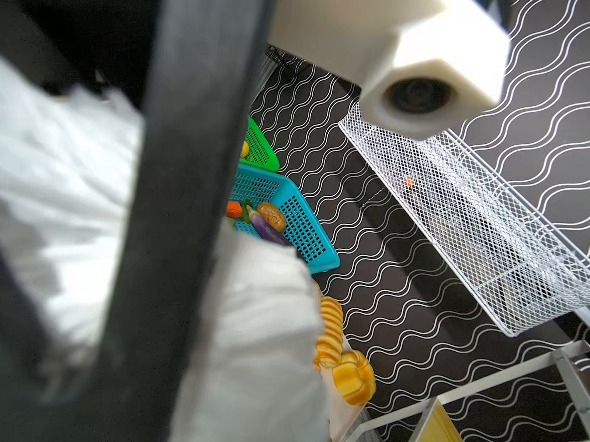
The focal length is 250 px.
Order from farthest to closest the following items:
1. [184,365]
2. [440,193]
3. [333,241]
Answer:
1. [333,241]
2. [440,193]
3. [184,365]

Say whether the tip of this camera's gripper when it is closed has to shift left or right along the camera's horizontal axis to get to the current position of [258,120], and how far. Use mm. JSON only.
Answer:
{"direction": "left", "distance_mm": 113}

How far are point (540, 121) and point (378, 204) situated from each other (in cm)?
27.8

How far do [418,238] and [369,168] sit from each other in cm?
17.8

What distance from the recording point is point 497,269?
33.3 centimetres

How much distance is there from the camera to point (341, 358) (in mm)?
512

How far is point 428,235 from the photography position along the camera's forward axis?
14.80 inches

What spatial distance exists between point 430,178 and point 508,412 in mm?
378

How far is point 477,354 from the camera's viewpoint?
45.8 cm

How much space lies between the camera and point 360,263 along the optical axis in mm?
582

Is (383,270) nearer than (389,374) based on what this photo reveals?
No

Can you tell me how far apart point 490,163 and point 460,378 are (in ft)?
1.191

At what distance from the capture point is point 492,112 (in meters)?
0.460

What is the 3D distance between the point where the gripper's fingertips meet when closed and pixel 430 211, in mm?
354

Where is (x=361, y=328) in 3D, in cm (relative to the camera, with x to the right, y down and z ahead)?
(14.5, 22.5, 57.2)

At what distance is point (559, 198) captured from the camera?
409 mm

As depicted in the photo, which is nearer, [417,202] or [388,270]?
[417,202]

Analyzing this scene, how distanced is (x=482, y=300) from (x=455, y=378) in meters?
0.219

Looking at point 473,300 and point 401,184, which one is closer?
point 401,184

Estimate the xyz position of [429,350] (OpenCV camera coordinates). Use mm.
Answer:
(255, 231, 499)

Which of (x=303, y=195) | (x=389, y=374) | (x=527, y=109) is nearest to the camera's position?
(x=389, y=374)

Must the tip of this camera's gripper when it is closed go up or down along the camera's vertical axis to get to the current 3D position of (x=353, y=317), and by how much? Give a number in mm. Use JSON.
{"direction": "down", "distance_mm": 159}

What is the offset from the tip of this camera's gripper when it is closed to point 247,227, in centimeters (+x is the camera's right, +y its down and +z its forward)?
(-10.9, -3.4, 49.3)

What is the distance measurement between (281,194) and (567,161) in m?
0.529

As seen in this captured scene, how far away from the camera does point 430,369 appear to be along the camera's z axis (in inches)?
19.50

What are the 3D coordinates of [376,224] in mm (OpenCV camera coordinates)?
(179, 7, 567)

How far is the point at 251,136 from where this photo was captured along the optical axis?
76.1 cm
